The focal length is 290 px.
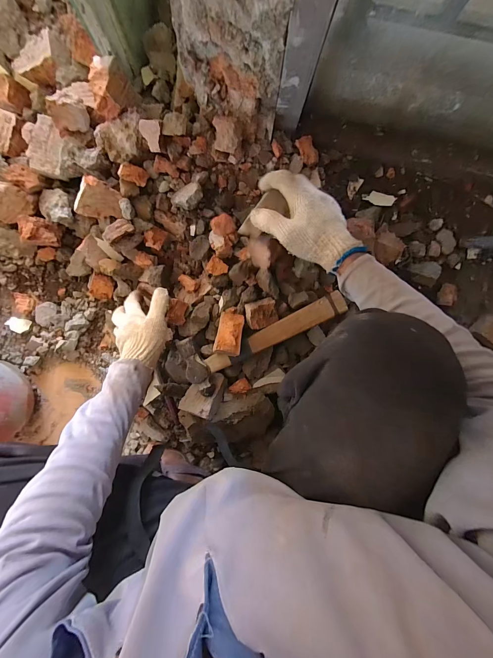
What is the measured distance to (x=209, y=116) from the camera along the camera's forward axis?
1.408 feet

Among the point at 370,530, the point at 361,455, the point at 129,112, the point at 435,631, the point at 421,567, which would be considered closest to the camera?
the point at 435,631

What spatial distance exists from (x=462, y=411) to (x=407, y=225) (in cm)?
44.6

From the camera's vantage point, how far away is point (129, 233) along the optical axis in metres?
0.482

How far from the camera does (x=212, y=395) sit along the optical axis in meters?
0.517

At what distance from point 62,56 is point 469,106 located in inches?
24.70

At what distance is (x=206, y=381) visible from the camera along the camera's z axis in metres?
0.506

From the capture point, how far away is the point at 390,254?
53.3cm

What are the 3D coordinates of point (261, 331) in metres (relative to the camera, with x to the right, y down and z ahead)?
(0.025, 0.004, 0.499)

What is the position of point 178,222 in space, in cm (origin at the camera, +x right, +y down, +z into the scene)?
(-12.0, -18.8, 50.4)

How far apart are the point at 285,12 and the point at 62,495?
0.514 meters

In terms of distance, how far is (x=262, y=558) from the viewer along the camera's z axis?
0.678ft

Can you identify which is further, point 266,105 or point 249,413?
point 249,413

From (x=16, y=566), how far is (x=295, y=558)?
8.80 inches

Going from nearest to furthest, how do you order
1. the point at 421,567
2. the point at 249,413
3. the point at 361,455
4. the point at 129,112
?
1. the point at 421,567
2. the point at 361,455
3. the point at 129,112
4. the point at 249,413

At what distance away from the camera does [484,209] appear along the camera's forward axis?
547 millimetres

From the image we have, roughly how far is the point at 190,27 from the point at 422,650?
22.49 inches

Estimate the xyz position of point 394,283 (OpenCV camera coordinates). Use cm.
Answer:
(17.5, -5.4, 33.9)

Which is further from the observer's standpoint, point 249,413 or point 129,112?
point 249,413

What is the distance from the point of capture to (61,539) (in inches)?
10.26

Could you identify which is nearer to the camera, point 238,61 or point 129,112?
point 238,61

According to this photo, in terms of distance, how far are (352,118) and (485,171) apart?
255 millimetres

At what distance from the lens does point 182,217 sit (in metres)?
0.501
